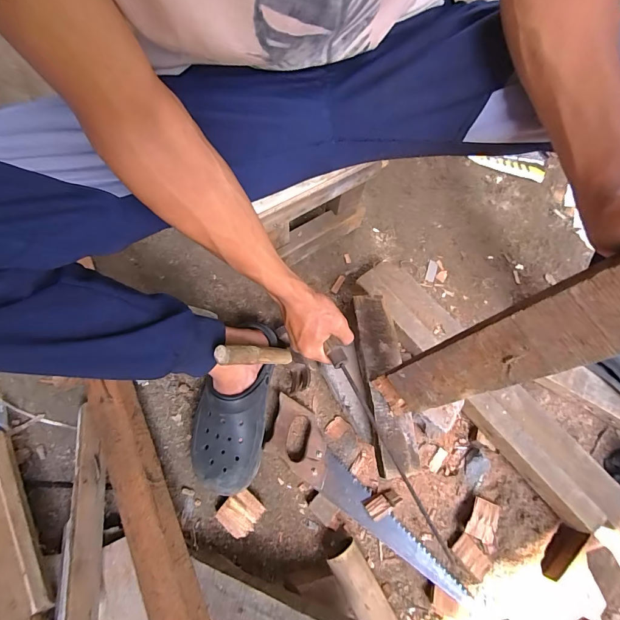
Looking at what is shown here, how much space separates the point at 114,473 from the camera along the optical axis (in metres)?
0.53

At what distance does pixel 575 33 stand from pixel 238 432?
0.58m

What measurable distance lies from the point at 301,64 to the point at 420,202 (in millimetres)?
573

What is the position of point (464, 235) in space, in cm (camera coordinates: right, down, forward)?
(35.0, -17.0, 80.8)

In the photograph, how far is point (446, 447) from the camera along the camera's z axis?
0.65 meters

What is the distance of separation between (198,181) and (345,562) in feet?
1.78

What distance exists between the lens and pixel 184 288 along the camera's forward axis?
700 millimetres

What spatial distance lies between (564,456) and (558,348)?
41.5cm

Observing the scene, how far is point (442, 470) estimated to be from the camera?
0.63 m

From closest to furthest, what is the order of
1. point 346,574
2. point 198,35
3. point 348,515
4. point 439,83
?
point 198,35
point 439,83
point 346,574
point 348,515

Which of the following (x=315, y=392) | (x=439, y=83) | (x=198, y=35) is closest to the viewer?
(x=198, y=35)

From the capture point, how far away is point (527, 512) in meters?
0.62

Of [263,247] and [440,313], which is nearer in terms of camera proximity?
[263,247]

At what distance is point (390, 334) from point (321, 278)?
0.21 m

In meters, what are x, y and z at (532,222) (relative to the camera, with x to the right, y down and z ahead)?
(0.518, -0.204, 0.833)

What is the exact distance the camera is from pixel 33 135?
0.914ft

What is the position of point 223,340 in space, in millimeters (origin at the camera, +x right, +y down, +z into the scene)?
(-128, 45, 527)

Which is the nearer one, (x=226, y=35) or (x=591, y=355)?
(x=226, y=35)

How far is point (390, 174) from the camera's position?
33.16 inches

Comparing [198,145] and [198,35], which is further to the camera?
[198,145]

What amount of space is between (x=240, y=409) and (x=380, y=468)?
22.7cm

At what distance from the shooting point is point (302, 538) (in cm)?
57.4

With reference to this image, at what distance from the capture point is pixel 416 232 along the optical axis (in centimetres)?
79.4
